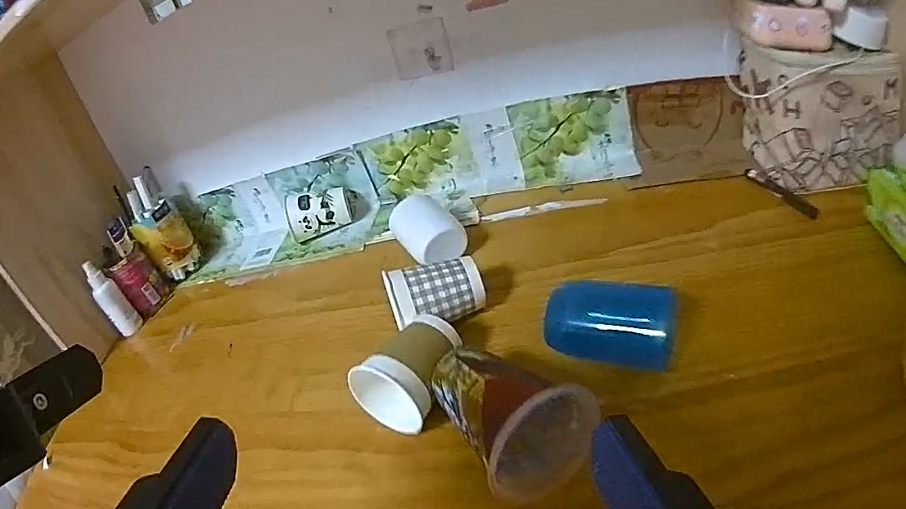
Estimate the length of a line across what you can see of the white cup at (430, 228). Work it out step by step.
Real size ~ 6.1 cm
Opposite edges: (408, 251), (448, 211)
Size in the image = sqrt((448 - 408)**2 + (251 - 211)**2) = 57 px
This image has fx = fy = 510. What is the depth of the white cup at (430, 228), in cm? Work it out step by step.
Distance = focal length * real size / size in the image = 510 * 6.1 / 57 = 54.6 cm
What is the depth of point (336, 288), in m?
0.595
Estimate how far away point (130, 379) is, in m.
0.598
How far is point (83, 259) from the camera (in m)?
0.650
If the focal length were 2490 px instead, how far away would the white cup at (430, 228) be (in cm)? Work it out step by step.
Distance = focal length * real size / size in the image = 2490 * 6.1 / 57 = 266.5 cm
